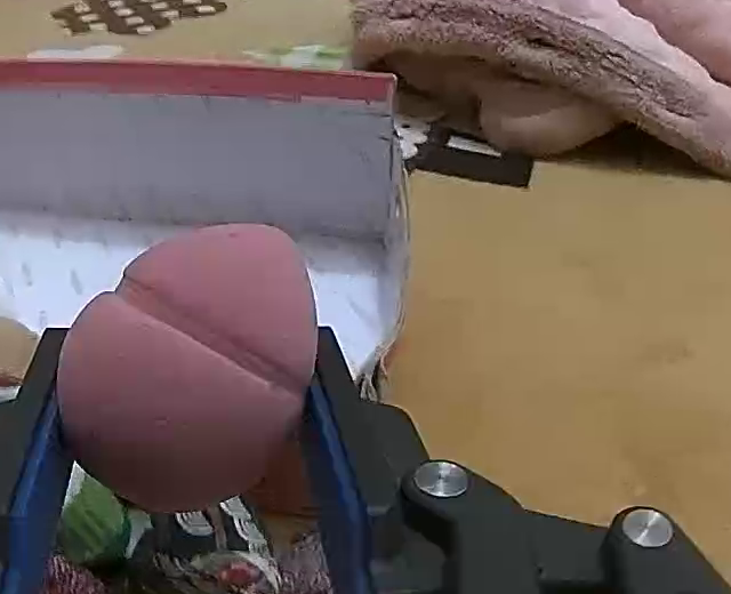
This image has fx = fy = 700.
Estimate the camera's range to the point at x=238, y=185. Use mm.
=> Around 337 millimetres
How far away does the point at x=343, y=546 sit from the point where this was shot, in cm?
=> Around 8.3 centimetres
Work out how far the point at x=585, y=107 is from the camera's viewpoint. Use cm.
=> Around 41.7 centimetres
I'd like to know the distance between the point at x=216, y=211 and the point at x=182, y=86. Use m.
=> Around 0.069 metres
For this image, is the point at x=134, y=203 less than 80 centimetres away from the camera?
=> Yes
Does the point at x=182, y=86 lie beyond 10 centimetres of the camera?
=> Yes
